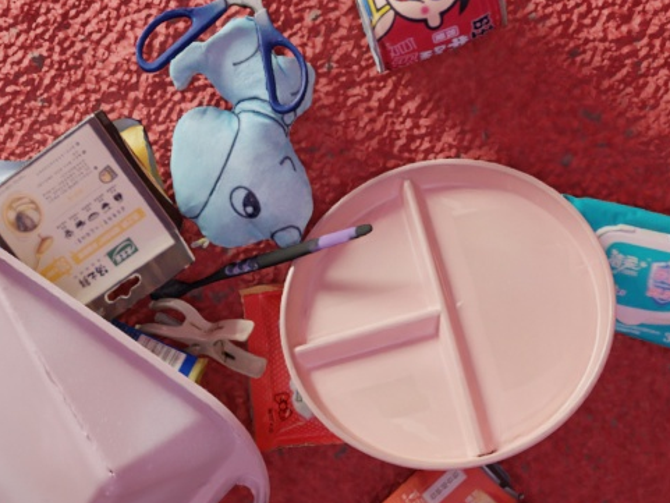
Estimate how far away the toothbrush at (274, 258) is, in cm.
93.4
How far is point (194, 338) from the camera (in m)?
0.932
